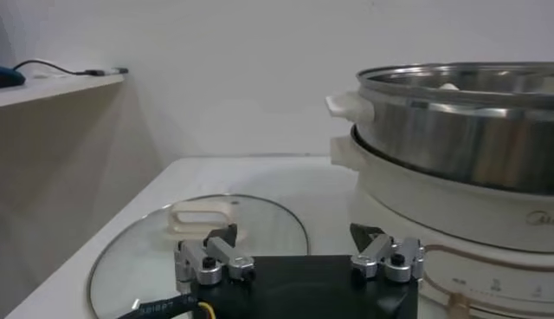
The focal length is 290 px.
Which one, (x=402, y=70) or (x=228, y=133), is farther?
(x=228, y=133)

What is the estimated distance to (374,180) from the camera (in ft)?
1.04

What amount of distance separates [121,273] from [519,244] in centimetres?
42.9

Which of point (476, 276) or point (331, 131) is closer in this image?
point (476, 276)

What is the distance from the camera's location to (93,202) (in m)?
0.81

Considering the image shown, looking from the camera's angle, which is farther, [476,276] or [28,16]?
[28,16]

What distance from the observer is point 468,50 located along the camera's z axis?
0.58 m

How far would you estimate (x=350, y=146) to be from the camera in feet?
1.15

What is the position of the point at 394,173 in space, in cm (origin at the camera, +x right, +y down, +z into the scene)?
(11.4, 1.1, 28.2)

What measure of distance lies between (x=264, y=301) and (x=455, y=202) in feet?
0.66

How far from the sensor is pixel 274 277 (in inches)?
5.90

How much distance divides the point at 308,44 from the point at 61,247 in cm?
95.1

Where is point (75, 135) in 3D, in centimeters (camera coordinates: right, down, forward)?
(-52.8, -6.9, 72.9)

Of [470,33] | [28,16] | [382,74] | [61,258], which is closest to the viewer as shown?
[382,74]

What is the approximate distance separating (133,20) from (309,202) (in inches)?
21.38

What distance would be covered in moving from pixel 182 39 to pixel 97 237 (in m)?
0.43

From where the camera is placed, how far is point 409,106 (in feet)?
0.81

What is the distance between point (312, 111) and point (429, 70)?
0.28m

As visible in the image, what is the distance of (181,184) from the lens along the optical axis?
0.59 m

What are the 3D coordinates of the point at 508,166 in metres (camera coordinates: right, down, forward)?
(0.173, 0.004, 0.213)

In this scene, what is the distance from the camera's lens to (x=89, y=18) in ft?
2.04

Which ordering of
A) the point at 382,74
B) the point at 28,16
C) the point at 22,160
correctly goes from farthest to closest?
the point at 22,160, the point at 28,16, the point at 382,74

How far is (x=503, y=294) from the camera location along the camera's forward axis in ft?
0.83
